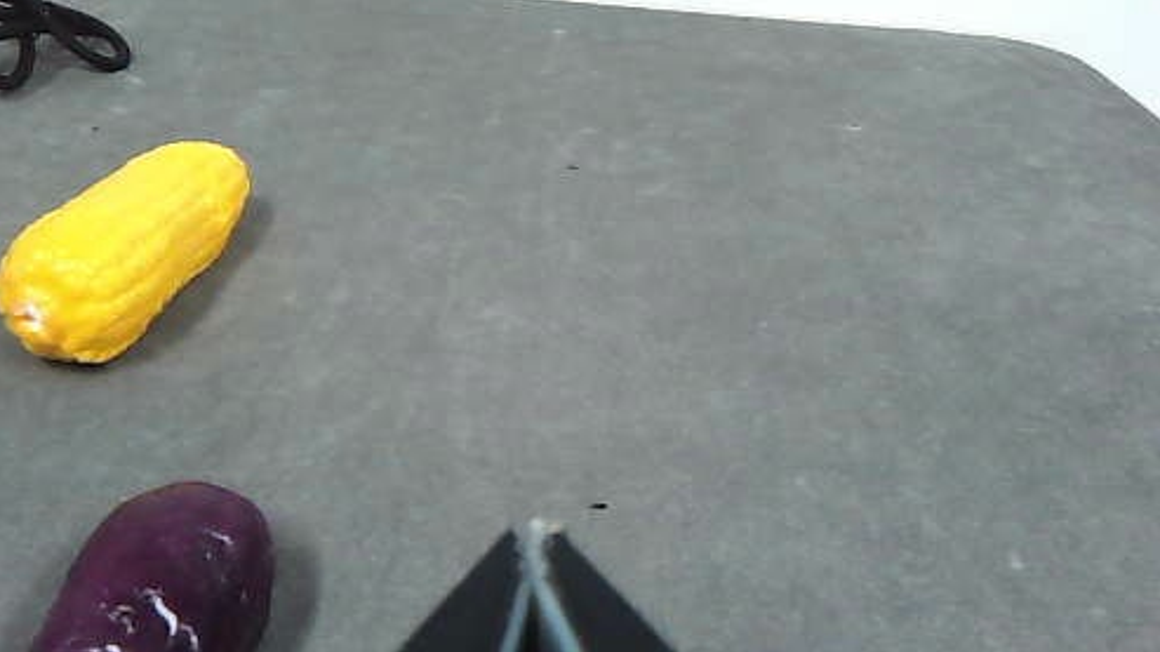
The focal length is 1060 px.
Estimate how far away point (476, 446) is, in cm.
33.3
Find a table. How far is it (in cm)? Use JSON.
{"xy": [897, 304], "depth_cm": 43.5}
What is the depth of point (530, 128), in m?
0.55
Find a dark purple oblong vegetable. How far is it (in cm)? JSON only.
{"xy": [137, 627], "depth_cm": 21.0}
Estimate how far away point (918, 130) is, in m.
0.60
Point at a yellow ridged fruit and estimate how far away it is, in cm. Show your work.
Location: (123, 253)
Edges: (78, 197), (176, 295)
Span in the image = √((176 − 78)² + (295 − 197)²) = 139 px
True span ≈ 4.4 cm
Distance from the camera = focal length × true span ÷ span in the image = 1060 × 4.4 ÷ 139 = 33.6 cm
